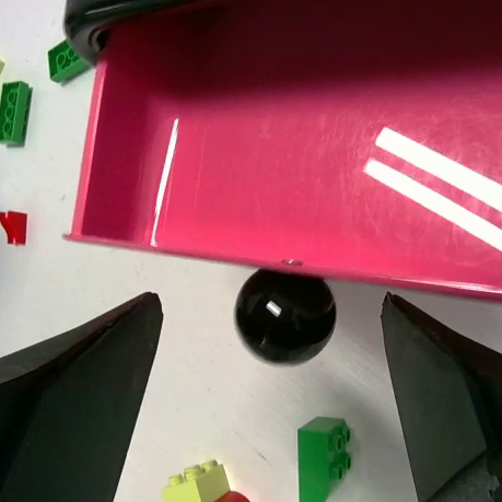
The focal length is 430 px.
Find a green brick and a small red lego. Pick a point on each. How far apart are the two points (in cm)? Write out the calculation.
Green brick: at (15, 102), depth ~ 44.5 cm
Small red lego: at (12, 222), depth ~ 42.4 cm
Difference in the image plane ~ 12.8 cm
Depth difference = 44.5 - 42.4 = 2.1 cm
Straight-line distance = sqrt(difference in the image plane**2 + depth difference**2) = sqrt(12.8**2 + 2.1**2) = 13.0 cm
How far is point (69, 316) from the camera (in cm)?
39.4
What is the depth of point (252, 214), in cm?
15.7
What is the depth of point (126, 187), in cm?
16.8
